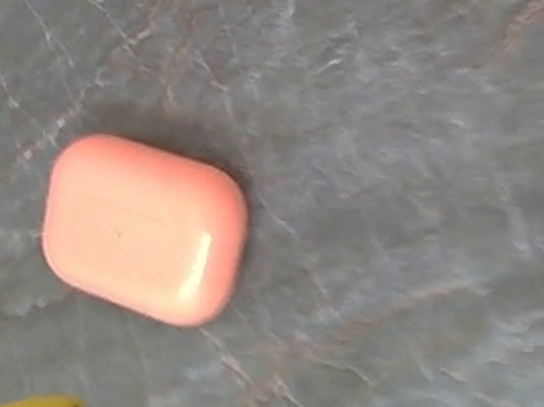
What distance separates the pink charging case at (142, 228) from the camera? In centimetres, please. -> 22.5 centimetres
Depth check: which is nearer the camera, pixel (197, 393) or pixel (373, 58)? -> pixel (373, 58)
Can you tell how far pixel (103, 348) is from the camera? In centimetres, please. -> 26.0 centimetres
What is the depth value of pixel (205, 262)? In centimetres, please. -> 22.0 centimetres
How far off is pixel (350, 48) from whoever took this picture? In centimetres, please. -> 21.2 centimetres
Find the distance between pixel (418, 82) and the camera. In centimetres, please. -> 20.5 centimetres
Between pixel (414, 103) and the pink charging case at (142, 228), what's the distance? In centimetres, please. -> 8.0 centimetres
